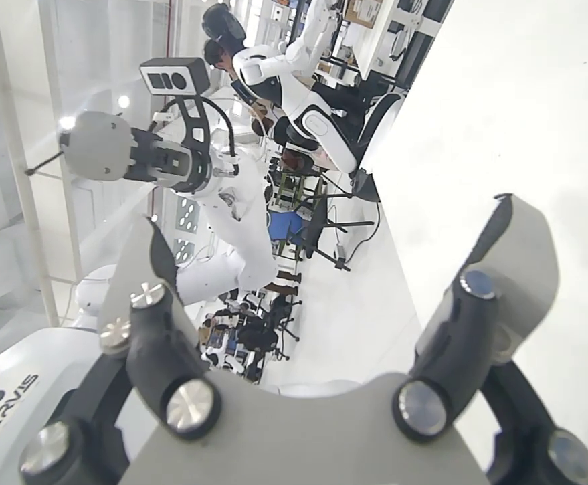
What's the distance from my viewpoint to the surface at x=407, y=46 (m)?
2.31 m
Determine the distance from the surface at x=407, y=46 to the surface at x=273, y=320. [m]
3.58 m
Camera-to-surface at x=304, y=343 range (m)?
3.95 m
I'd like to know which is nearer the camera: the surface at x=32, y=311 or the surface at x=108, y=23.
The surface at x=108, y=23
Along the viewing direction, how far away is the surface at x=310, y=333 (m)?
3.86 m
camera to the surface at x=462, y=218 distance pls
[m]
0.31 m
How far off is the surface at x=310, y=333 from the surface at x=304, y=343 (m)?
0.18 m
